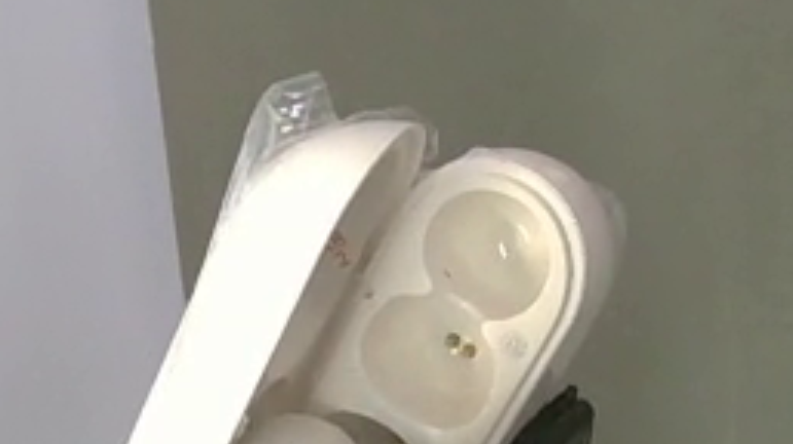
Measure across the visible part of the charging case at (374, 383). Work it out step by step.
Physical size ≈ 3.9 cm
Edges: (188, 306), (507, 439)
Size in the image = √((507 - 188)² + (439 - 306)²) = 346 px
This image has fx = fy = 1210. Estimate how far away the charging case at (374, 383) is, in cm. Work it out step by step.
Distance from the camera = focal length × physical size / size in the image = 1210 × 3.9 / 346 = 13.6 cm
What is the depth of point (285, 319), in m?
0.12
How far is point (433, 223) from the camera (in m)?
0.13
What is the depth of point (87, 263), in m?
0.69
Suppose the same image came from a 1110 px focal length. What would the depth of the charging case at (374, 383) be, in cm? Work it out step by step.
Distance from the camera = focal length × physical size / size in the image = 1110 × 3.9 / 346 = 12.5 cm
